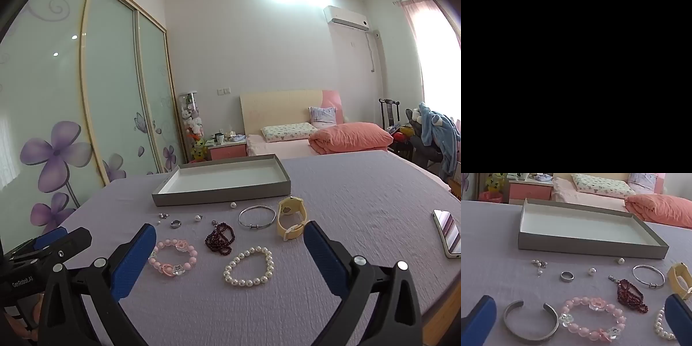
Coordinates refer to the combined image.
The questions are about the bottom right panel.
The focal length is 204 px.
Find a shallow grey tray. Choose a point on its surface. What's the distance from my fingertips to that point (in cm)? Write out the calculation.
Where the fingertips would meet: pixel (581, 293), depth ≈ 13.1 cm
Shallow grey tray: pixel (589, 249), depth ≈ 39.5 cm
Ahead = object depth − fingertip depth = 39.5 − 13.1 = 26.4 cm
Right of the fingertips ≈ 1.5 cm
Down from the fingertips ≈ -1.9 cm
Total distance = √(ahead² + right² + down²) = √(26.4² + 1.5² + (-1.9)²) = 26.5 cm
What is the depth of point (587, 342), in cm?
22.0
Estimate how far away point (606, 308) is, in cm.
27.1
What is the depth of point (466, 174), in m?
1.661
